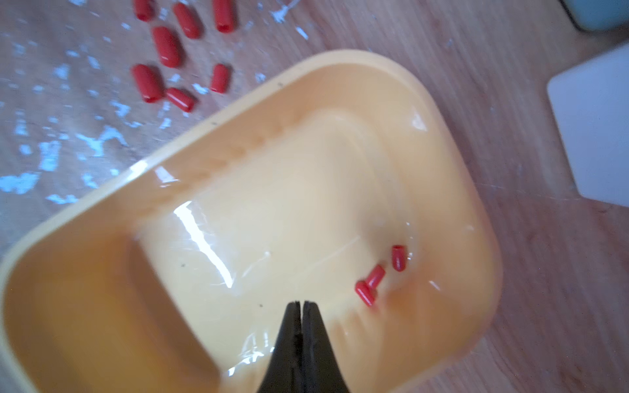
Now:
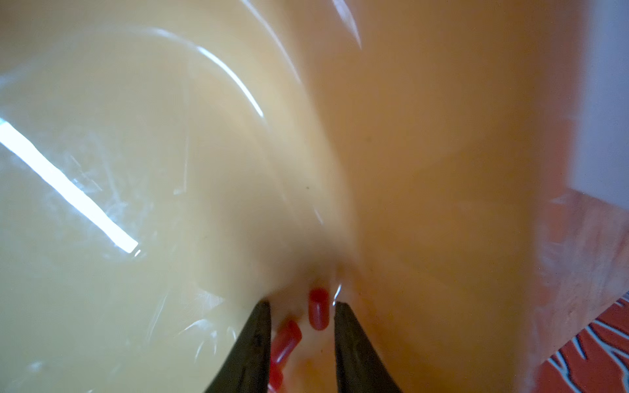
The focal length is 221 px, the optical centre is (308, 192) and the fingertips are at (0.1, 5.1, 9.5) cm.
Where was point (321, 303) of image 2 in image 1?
[400, 254]
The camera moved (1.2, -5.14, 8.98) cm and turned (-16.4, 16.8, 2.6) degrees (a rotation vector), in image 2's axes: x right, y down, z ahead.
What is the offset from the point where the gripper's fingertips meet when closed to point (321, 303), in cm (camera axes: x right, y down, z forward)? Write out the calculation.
Match in image 1: (400, 254)
Lens distortion: small
Corrected for the turn = (400, 254) rotated by (16.4, -16.8, -2.6) degrees = (329, 184)
Disparity in y = 184 - 303 = -119 px
Pixels from centre = 184 - 192 = -8 px
Depth = (focal length × move down - pixels from centre × move ahead) / disparity = (221 × (-5.14) - (-8) × 8.98) / (-119) = (-1135.94 - (-71.84)) / (-119) = -1064.1 / (-119) = 8.9 cm
Right of the camera ≈ 0.6 cm
Down from the camera ≈ 4.2 cm
From the fingertips = (right, down, depth) - fingertips = (0.6, 4.2, 8.9) - (0.1, 5.1, 9.5) = (0.5, -0.9, -0.6) cm
Between the fingers? yes
